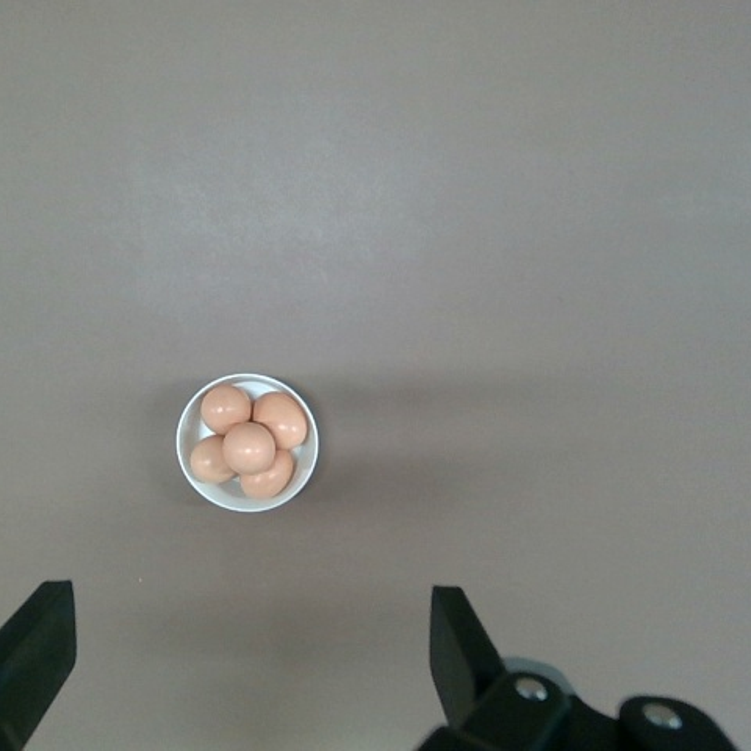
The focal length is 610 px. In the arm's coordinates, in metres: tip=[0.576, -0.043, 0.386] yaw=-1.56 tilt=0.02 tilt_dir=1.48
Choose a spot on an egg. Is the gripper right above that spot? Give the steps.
Egg: pixel (274, 410)
Where the gripper would land: (287, 402)
Offset right in the picture ≈ -0.011 m
Offset up in the picture ≈ -0.007 m
Picture right, in the arm's axes = (cos(yaw), sin(yaw)) = (cos(-1.56), sin(-1.56)) = (0.011, -1.000)
Picture up, in the arm's axes = (-sin(yaw), cos(yaw)) = (1.000, 0.011)
Move = offset right × picture right + offset up × picture up = -0.011 × (0.011, -1.000) + (-0.007) × (1.000, 0.011) = (-0.007, 0.011) m
Goal = tip + move = (0.576, -0.043) + (-0.007, 0.011) = (0.569, -0.032) m
Distance to move = √((-0.007)² + 0.011²) = 0.013 m
Lined up (within 0.02 m)? 0.013 < 0.02, so yes
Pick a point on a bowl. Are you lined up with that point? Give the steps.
Bowl: pixel (191, 431)
Where the gripper would land: (287, 402)
Offset right in the picture ≈ -0.083 m
Offset up in the picture ≈ -0.026 m
Picture right, in the arm's axes = (cos(yaw), sin(yaw)) = (cos(-1.56), sin(-1.56)) = (0.011, -1.000)
Picture up, in the arm's axes = (-sin(yaw), cos(yaw)) = (1.000, 0.011)
Move = offset right × picture right + offset up × picture up = -0.083 × (0.011, -1.000) + (-0.026) × (1.000, 0.011) = (-0.027, 0.083) m
Goal = tip + move = (0.576, -0.043) + (-0.027, 0.083) = (0.549, 0.040) m
Distance to move = √((-0.027)² + 0.083²) = 0.087 m
Lined up (within 0.02 m)? 0.087 ≥ 0.02, so no
